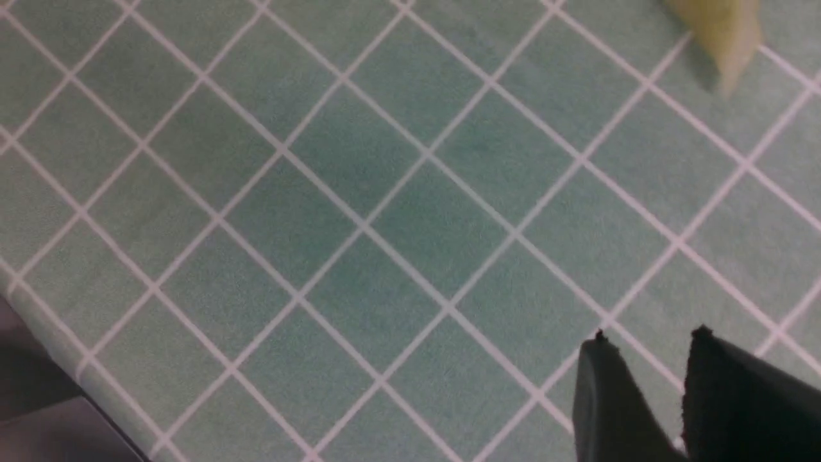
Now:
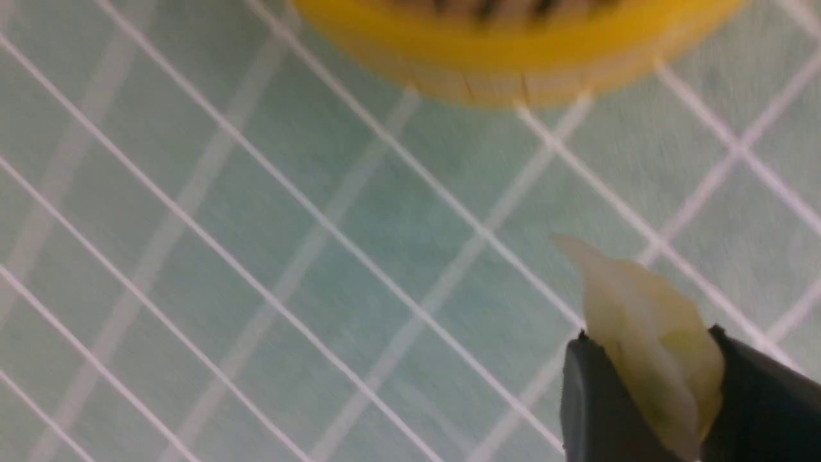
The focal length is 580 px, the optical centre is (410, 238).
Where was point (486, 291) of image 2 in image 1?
out of view
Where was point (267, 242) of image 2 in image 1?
out of view
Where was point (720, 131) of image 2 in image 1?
out of view
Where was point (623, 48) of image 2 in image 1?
out of view
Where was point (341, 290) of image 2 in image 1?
out of view
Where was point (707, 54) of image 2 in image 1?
out of view
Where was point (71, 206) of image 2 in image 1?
out of view
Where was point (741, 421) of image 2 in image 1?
on the gripper
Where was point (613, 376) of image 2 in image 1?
on the gripper
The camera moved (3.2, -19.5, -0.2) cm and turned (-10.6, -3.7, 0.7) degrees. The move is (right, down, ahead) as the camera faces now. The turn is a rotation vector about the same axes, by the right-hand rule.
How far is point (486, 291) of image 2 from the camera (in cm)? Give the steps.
In image 1: out of view, so can't triangulate
Estimated depth ≈ 22.3 cm
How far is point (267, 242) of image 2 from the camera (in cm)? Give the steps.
In image 1: out of view, so can't triangulate
Estimated depth ≈ 23.5 cm
